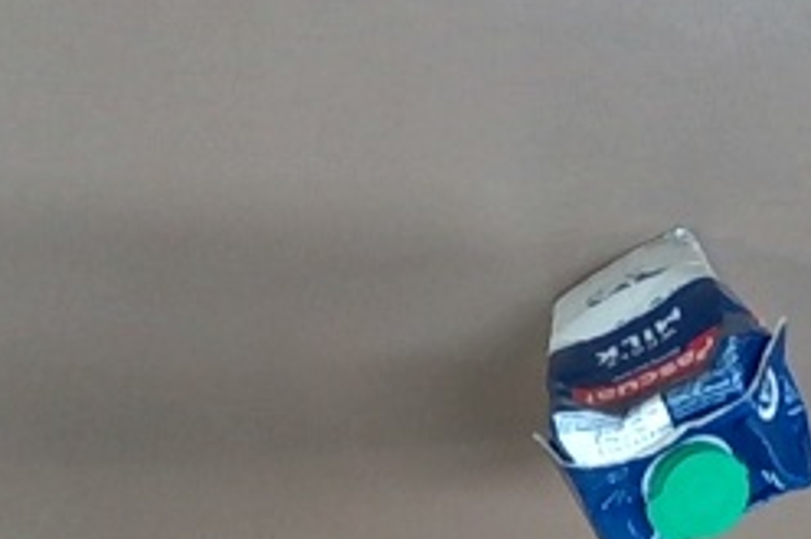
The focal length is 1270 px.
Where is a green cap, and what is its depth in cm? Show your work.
Pixel: (698, 488)
Opposite edges: (648, 515), (744, 467)
Size in pixels = √((744 - 648)² + (515 - 467)²) = 107 px
Actual size ≈ 3.4 cm
Depth = focal length · actual size / size in pixels = 1270 · 3.4 / 107 = 40.4 cm
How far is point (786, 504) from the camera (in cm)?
60.7
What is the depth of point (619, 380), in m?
0.434
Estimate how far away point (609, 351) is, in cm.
46.3
